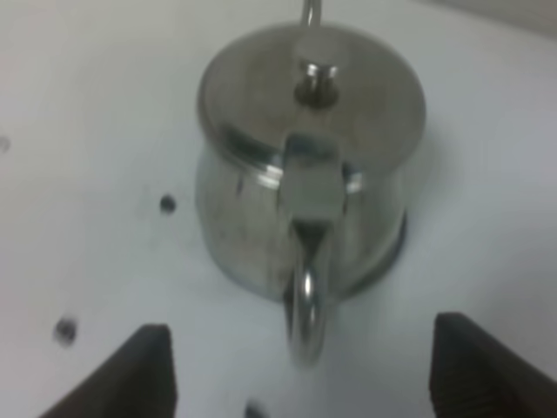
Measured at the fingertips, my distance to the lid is 0.08 m.
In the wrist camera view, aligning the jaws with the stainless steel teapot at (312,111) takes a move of 0.01 m right and 0.04 m up.
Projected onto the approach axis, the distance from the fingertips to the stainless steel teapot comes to 0.06 m.
